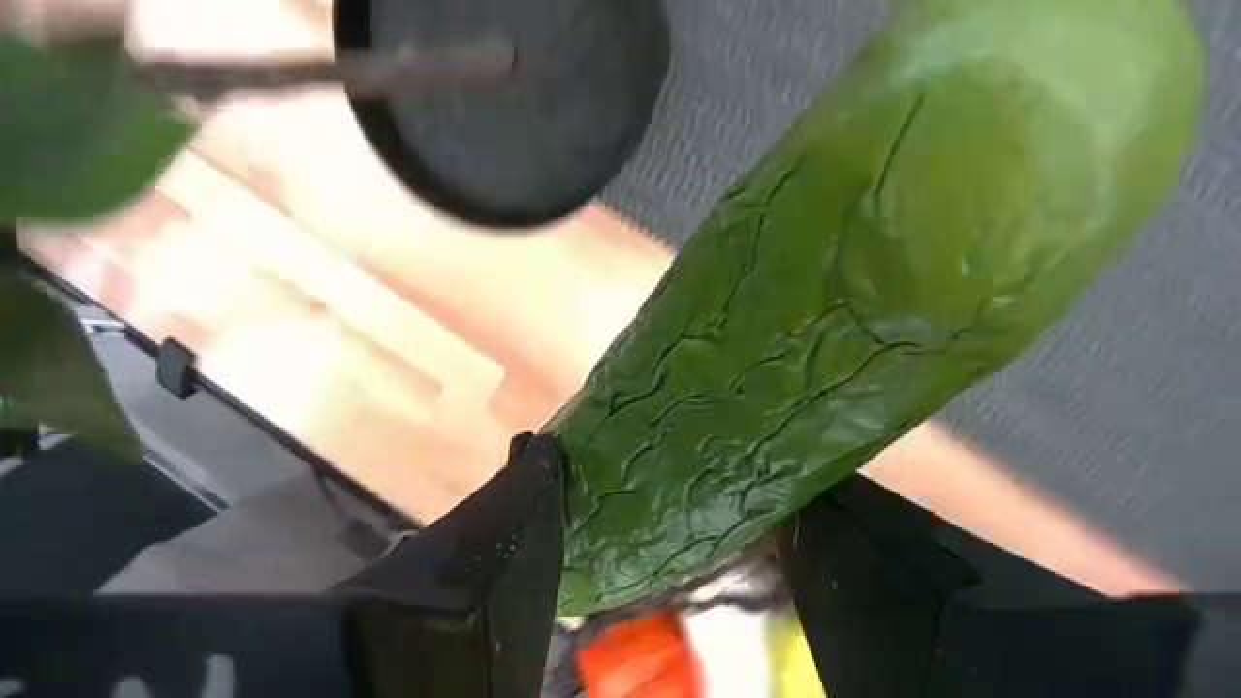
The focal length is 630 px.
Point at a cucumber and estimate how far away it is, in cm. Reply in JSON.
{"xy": [966, 177], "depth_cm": 5.7}
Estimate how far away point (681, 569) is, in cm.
10.0
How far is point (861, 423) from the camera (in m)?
0.075
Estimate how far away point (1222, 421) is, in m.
0.283
